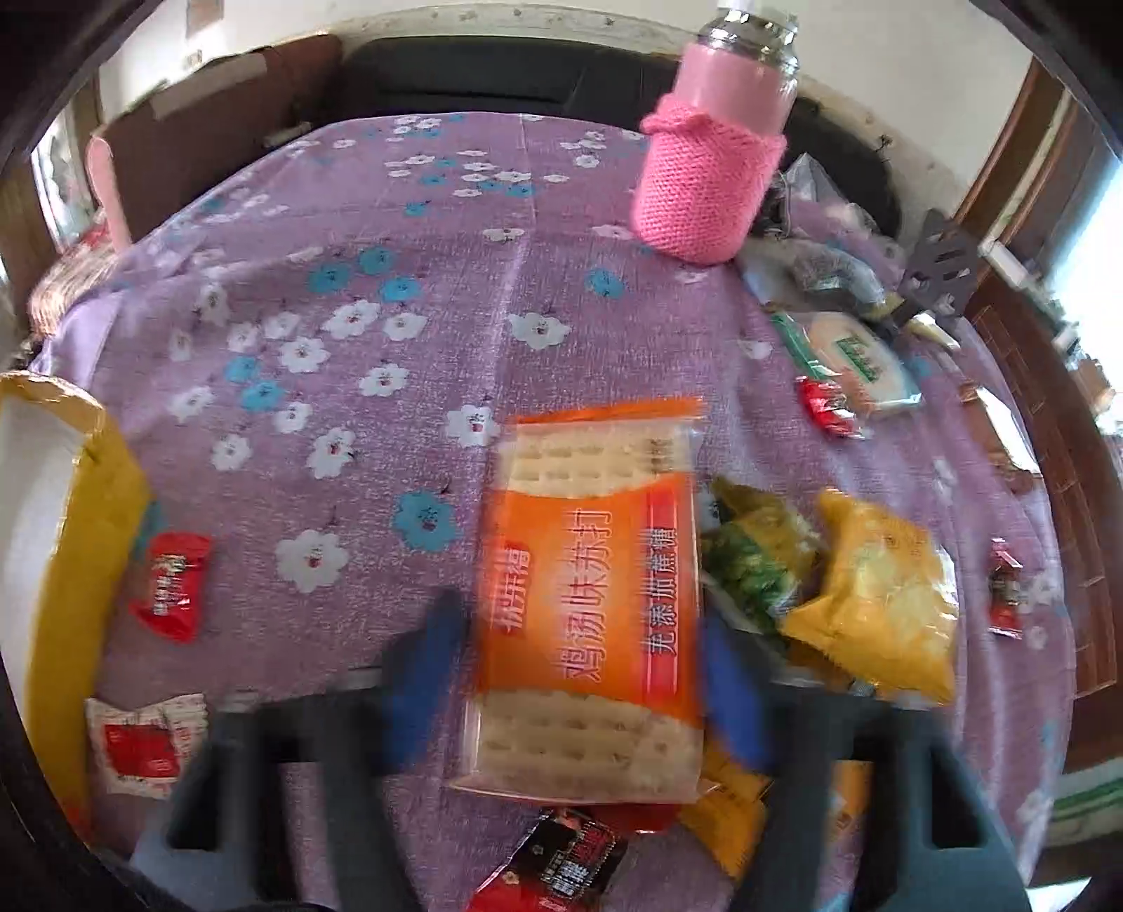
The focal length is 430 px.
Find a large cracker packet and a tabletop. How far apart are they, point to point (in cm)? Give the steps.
Large cracker packet: at (596, 597), depth ~ 10.5 cm
Tabletop: at (350, 280), depth ~ 17.7 cm
Gap in the image plane ~ 17.3 cm
Depth gap = 17.7 - 10.5 = 7.2 cm
Straight-line distance = sqrt(gap in the image plane**2 + depth gap**2) = sqrt(17.3**2 + 7.2**2) = 18.7 cm
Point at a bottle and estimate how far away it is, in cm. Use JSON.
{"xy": [709, 161], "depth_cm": 18.0}
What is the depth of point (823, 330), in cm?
21.2
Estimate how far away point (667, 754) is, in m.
0.085
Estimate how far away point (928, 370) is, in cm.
24.9
